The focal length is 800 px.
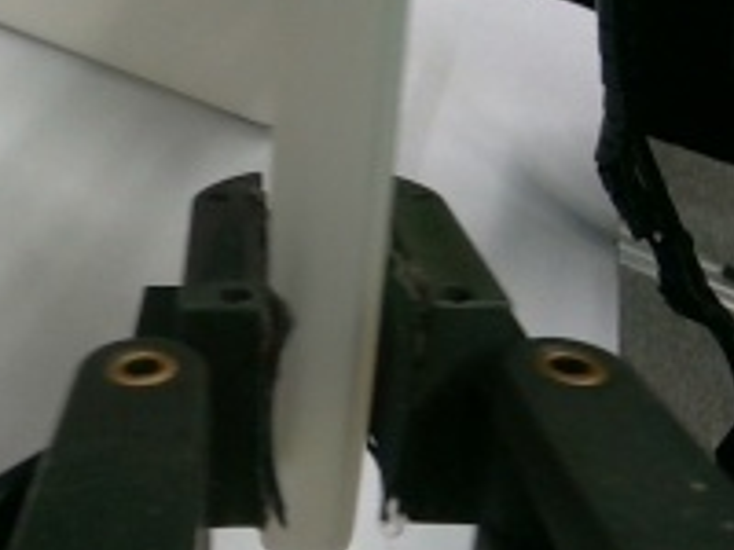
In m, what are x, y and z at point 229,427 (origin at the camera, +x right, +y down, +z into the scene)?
(-0.014, 0.015, 0.081)

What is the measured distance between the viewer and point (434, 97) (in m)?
0.381

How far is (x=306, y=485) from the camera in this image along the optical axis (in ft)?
0.302

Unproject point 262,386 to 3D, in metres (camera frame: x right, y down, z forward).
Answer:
(-0.011, 0.011, 0.081)

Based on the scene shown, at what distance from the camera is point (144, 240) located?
0.269 metres

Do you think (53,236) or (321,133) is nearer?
(321,133)

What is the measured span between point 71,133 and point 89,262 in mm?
66

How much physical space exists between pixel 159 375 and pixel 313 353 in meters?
0.019

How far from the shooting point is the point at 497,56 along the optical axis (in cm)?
42.2

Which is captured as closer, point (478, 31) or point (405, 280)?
point (405, 280)

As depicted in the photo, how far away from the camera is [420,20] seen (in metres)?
0.424

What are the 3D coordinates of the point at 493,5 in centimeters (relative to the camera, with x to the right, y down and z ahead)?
(7.1, -15.4, 46.1)

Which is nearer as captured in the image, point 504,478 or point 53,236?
point 504,478

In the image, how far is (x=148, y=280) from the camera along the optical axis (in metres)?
0.258

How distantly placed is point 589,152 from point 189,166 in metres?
0.191

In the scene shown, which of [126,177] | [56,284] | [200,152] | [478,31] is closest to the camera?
[56,284]

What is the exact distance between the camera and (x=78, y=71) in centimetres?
31.6

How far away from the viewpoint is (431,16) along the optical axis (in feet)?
1.418

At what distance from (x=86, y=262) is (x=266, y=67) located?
103 mm

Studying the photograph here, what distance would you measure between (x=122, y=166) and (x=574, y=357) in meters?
0.241

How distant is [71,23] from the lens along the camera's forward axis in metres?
0.303

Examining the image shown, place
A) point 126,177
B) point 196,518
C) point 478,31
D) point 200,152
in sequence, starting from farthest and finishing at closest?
point 478,31, point 200,152, point 126,177, point 196,518
